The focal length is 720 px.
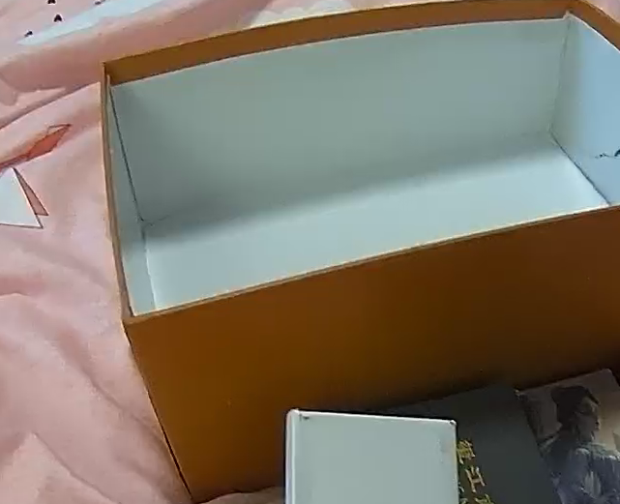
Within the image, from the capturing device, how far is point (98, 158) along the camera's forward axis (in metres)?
0.468

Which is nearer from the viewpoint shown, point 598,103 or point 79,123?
point 598,103

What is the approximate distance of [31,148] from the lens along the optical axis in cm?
48.1

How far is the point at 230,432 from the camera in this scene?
0.271 meters

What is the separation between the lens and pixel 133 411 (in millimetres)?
317

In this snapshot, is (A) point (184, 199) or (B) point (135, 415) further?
(A) point (184, 199)

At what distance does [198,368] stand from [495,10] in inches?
11.35

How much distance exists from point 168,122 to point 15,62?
0.704 feet

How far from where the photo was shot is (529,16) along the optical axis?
420 millimetres

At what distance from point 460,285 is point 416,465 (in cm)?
6.6

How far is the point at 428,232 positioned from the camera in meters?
0.417

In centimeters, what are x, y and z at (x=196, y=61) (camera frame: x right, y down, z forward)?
(-6.4, -10.4, 38.4)

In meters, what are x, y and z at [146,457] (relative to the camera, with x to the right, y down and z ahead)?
(-0.072, 0.084, 0.297)

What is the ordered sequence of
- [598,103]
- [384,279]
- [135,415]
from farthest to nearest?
[598,103]
[135,415]
[384,279]

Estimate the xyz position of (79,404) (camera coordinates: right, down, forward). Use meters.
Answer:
(-0.107, 0.064, 0.314)

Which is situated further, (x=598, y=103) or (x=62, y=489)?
(x=598, y=103)

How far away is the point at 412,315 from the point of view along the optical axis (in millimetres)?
258

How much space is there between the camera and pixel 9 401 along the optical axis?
12.10 inches

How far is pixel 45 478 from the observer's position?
270 millimetres

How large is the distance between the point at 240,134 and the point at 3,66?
241mm

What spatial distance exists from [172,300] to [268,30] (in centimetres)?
15.4

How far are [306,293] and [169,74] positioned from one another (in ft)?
0.651

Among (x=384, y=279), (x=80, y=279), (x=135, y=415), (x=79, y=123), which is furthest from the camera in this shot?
(x=79, y=123)
